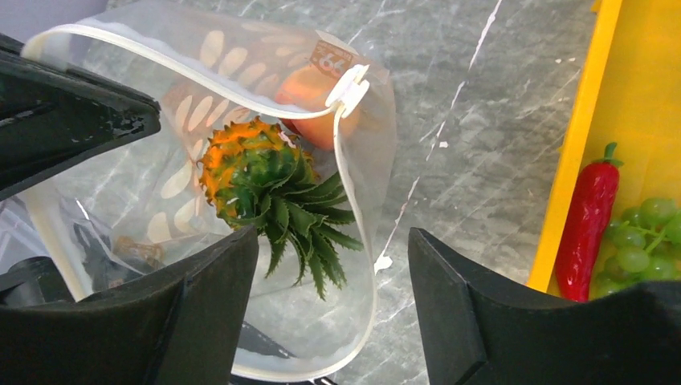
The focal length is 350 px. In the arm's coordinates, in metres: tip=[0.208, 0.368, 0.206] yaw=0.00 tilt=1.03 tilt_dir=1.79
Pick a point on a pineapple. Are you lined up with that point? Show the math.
Pineapple: at (266, 192)
Where the gripper would land if lowered vertically: (411, 234)
Gap right in the picture ≈ -0.053 m
Gap up in the picture ≈ 0.024 m
Picture right, in the arm's axes = (cos(yaw), sin(yaw)) = (cos(0.00), sin(0.00)) = (1.000, 0.000)
Picture up, in the arm's axes = (-sin(yaw), cos(yaw)) = (0.000, 1.000)
Move = gap right · picture right + gap up · picture up = -0.053 · (1.000, 0.000) + 0.024 · (0.000, 1.000) = (-0.053, 0.024) m
New position = tip + move = (0.208, 0.368) + (-0.053, 0.024) = (0.155, 0.392) m
Length of the move = √((-0.053)² + 0.024²) = 0.058 m
Lined up (within 0.02 m)? 0.058 ≥ 0.02, so no
